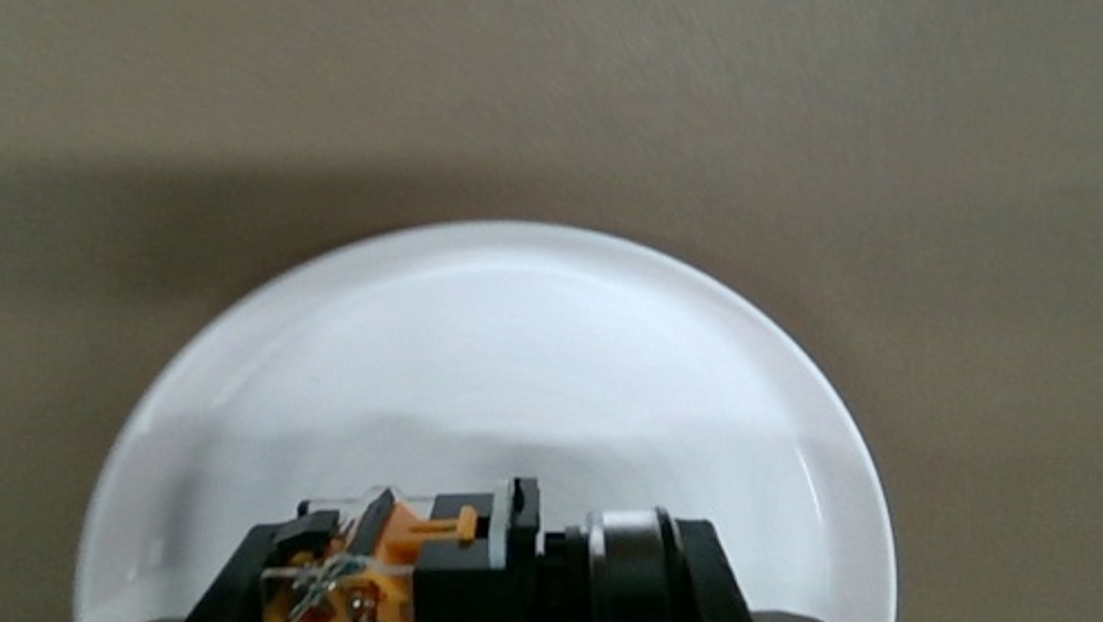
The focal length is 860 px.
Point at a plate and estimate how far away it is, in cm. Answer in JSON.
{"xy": [489, 349], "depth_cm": 19.7}
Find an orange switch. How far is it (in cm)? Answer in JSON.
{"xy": [467, 616], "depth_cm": 12.5}
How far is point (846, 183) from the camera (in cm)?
20.3
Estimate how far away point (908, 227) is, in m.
0.205
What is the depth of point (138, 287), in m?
0.195
